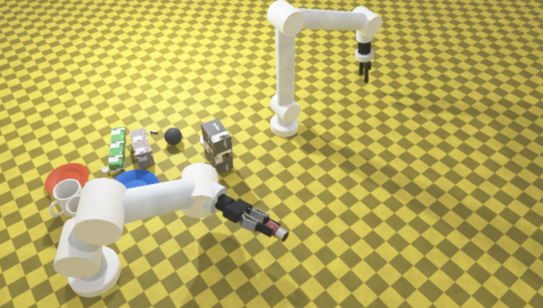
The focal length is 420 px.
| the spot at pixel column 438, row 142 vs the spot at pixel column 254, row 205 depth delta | 0.2 m. |
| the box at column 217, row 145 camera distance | 1.4 m. |
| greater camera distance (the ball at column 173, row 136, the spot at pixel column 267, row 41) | The spot at pixel column 267, row 41. |
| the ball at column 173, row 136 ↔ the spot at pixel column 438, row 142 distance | 1.0 m. |
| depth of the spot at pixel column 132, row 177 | 1.4 m. |
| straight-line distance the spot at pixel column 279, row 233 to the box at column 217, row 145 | 0.4 m. |
